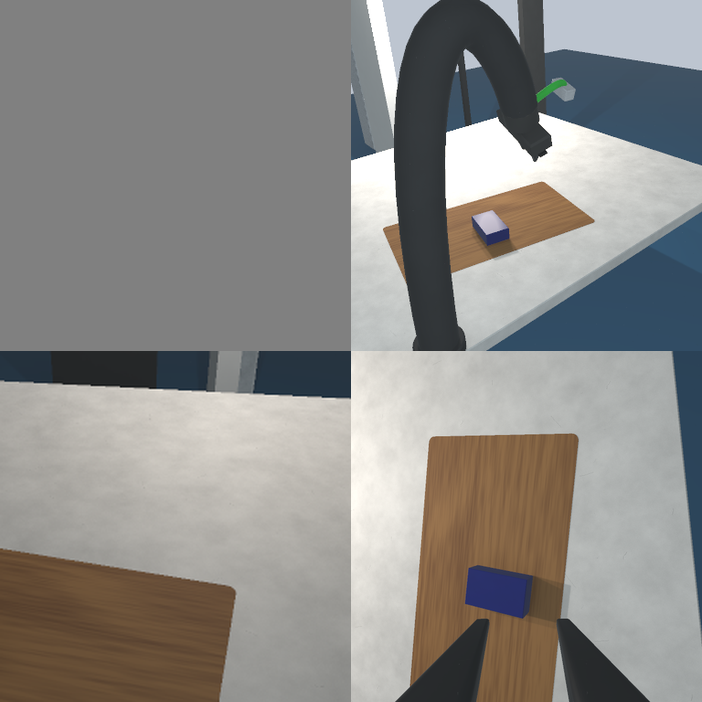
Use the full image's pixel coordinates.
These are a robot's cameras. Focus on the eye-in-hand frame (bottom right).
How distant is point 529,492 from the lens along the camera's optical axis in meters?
0.377

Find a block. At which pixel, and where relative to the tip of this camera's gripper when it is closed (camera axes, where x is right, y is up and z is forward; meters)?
(499,590), offset (-0.039, -0.044, 0.229)

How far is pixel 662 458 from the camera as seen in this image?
0.318 meters

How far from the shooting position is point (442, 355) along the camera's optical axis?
0.427 m

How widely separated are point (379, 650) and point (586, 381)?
611 mm

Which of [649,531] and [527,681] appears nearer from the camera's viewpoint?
[649,531]

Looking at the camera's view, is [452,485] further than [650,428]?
Yes

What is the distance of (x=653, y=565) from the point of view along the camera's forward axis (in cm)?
32.2

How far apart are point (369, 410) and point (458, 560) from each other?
1.181 feet

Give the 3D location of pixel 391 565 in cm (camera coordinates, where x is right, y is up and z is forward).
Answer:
(-26.4, -7.7, 46.8)

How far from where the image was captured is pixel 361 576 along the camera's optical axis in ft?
1.619

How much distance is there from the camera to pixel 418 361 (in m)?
0.444

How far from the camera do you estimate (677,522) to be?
12.32 inches

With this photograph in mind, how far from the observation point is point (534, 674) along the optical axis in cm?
37.6

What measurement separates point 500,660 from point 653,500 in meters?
0.341

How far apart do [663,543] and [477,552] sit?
11.01 inches

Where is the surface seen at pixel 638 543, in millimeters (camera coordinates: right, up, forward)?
(153, -24, 328)

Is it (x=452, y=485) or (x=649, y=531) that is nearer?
(x=649, y=531)
